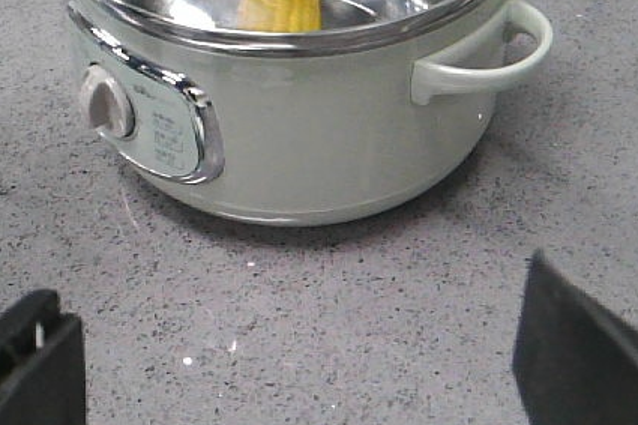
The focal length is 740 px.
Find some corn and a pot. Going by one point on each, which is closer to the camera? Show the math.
Corn: at (273, 6), depth ≈ 37.6 cm
Pot: at (326, 123), depth ≈ 33.7 cm
Compare the depths: 33.7 < 37.6
Closer: pot
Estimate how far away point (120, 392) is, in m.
0.35
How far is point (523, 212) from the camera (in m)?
0.42
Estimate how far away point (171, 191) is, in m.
0.40
